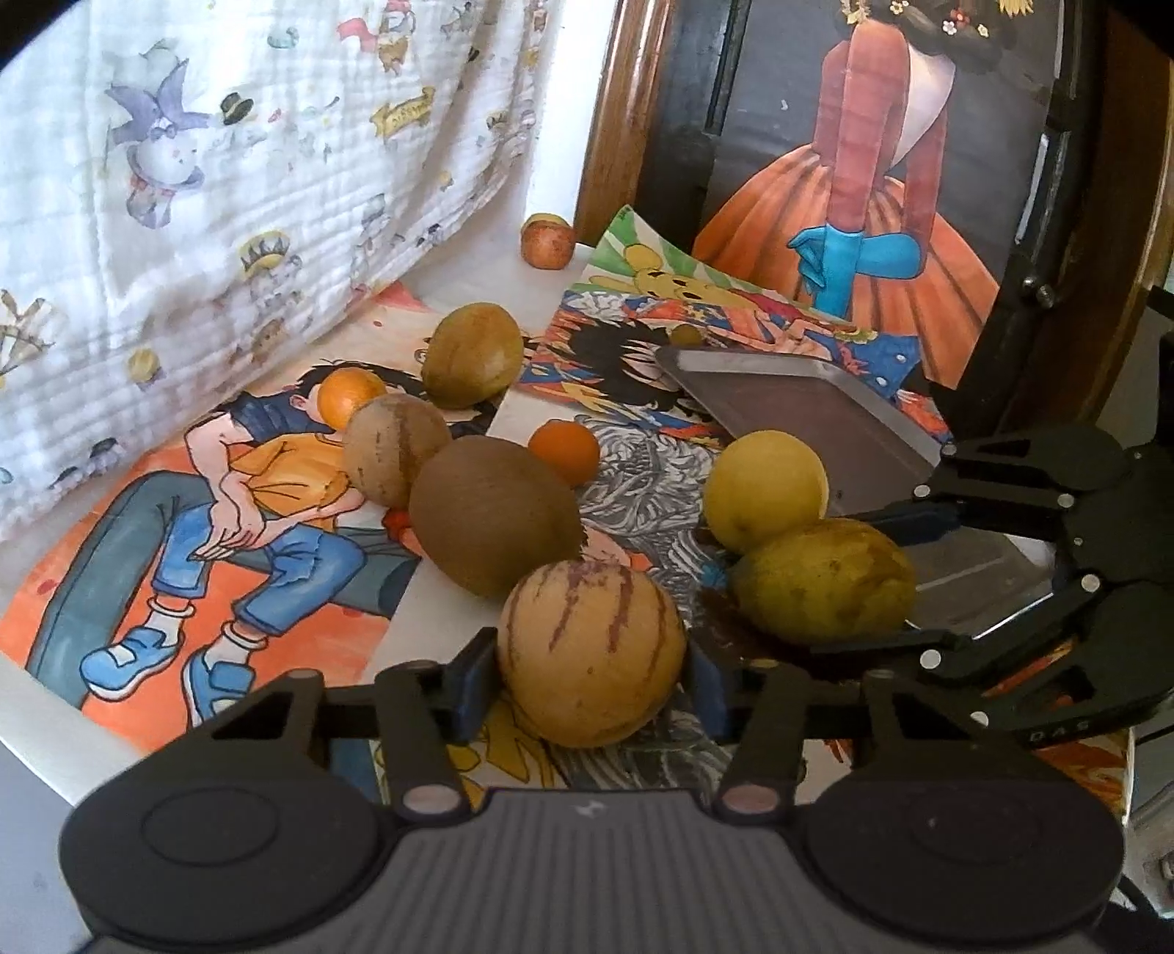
(1) Which is nearer to the camera, would you say: the poster at (x=878, y=147) or the striped fruit at (x=588, y=637)? Reply in plain English.
Solution: The striped fruit is nearer the lens.
(2) How broad is the striped fruit at (x=588, y=637)? Measure in cm. Reply in plain English.
Solution: My estimate is 4.7cm.
